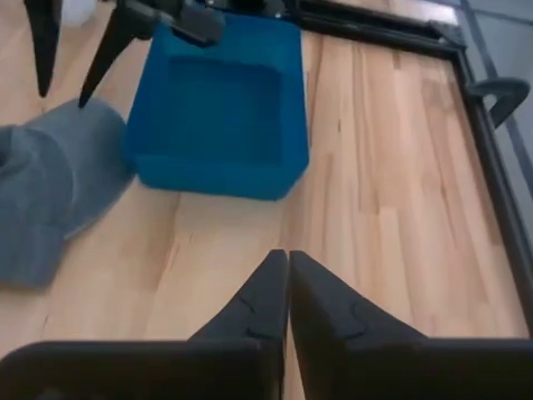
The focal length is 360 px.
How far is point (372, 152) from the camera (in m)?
0.48
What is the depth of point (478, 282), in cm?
40.4
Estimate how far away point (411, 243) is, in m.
0.42
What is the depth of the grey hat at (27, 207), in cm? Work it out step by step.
Actual size ~ 15.1 cm
Edges: (4, 127), (49, 281)
Apparent size = sqrt((49 - 4)**2 + (281 - 127)**2) = 160 px
Depth = focal length * actual size / apparent size = 360 * 15.1 / 160 = 34.0 cm
